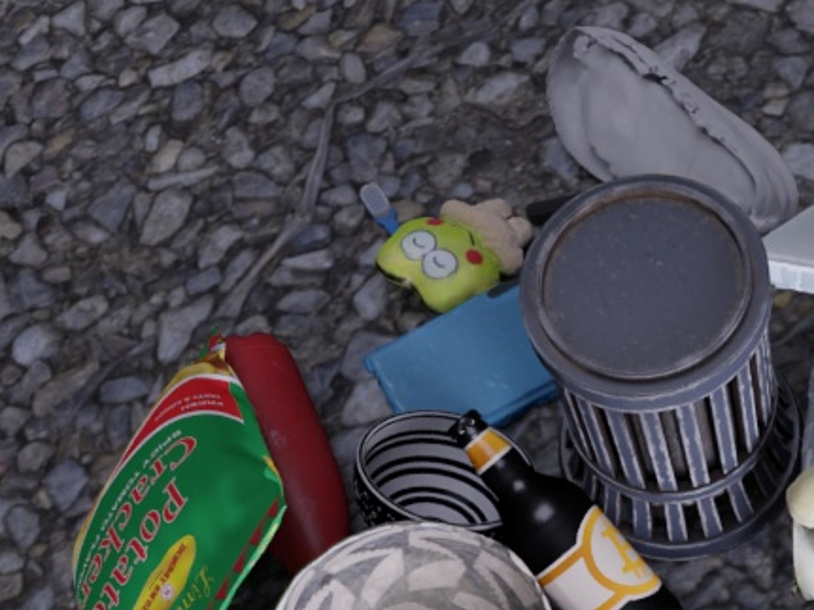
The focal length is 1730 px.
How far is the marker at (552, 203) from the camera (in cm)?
124.3
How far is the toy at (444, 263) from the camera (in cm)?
125.6
